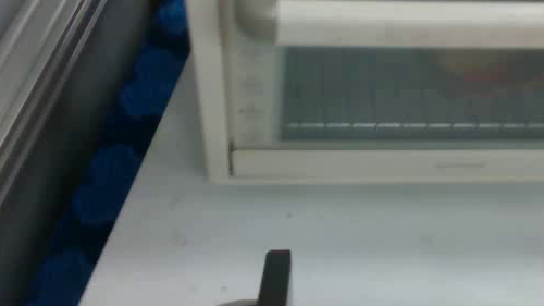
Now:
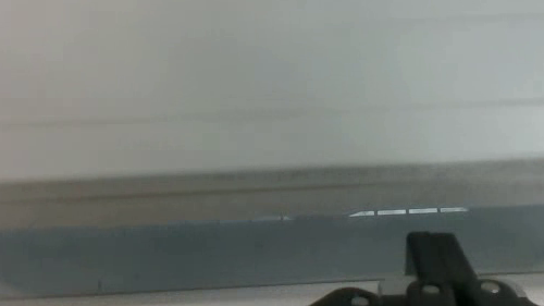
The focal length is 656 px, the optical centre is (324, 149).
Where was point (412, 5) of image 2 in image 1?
out of view
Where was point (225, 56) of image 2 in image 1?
out of view
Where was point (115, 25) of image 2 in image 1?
out of view
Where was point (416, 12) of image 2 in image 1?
out of view
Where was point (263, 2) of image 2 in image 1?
out of view
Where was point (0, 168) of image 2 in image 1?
out of view
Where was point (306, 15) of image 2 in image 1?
out of view
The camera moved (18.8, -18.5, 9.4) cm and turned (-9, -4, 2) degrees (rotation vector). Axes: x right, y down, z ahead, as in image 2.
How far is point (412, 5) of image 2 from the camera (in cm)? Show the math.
Same point in image 1: out of view, so can't triangulate
Depth by eye ≈ 24.5 cm
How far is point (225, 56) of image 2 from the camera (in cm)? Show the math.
Same point in image 1: out of view, so can't triangulate
Depth by eye ≈ 23.8 cm
